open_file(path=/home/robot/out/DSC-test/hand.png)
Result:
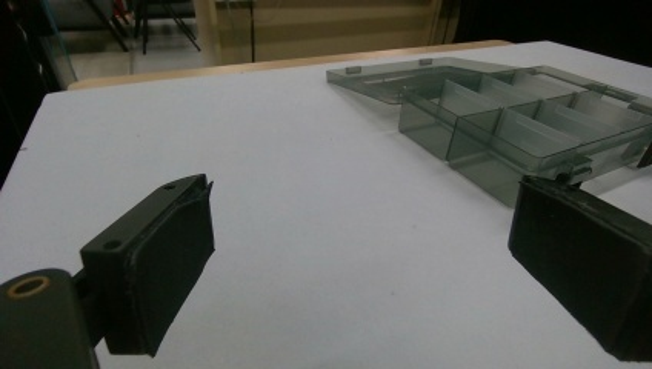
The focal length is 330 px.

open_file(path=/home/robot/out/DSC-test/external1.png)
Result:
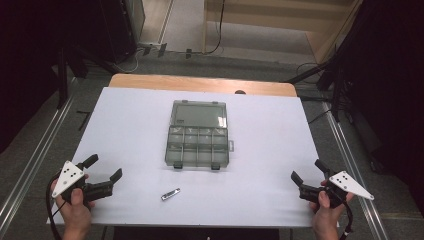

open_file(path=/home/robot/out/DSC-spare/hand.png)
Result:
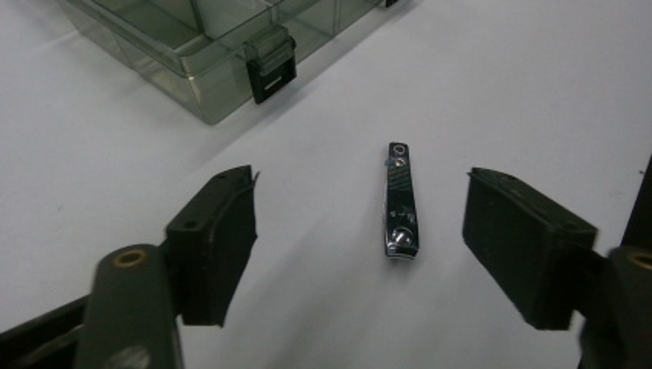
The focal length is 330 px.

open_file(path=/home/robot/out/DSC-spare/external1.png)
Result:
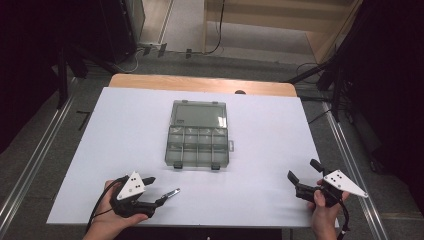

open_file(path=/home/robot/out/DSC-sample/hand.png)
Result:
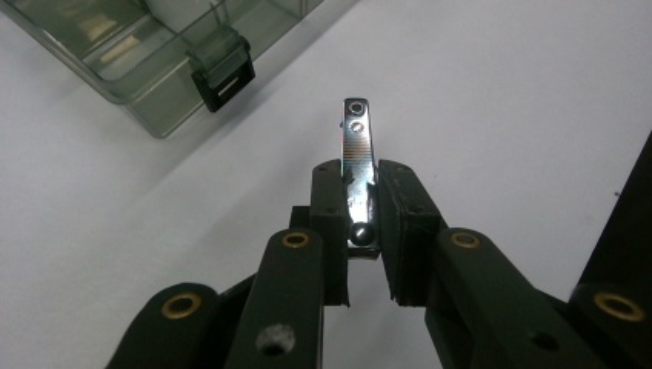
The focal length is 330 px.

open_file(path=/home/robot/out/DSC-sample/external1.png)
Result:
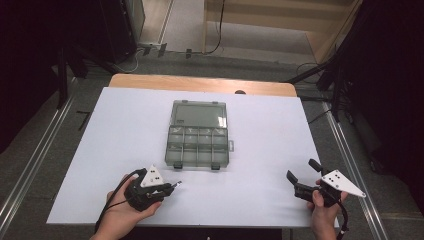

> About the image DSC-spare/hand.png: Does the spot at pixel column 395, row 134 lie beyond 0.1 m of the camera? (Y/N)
Y
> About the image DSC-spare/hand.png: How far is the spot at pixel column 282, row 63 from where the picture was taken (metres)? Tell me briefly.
0.164 m or so.
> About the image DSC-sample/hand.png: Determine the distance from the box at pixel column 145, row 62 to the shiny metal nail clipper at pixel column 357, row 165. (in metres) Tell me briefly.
0.079 m or so.
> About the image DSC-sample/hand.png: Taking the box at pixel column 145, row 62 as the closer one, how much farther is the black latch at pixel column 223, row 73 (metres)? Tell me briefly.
Roughly 0.023 m.
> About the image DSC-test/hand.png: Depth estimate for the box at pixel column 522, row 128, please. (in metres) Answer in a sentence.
That's 0.247 m.
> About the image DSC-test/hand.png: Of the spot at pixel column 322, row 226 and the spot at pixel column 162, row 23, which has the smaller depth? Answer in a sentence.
It looks like the spot at pixel column 322, row 226 is nearer.
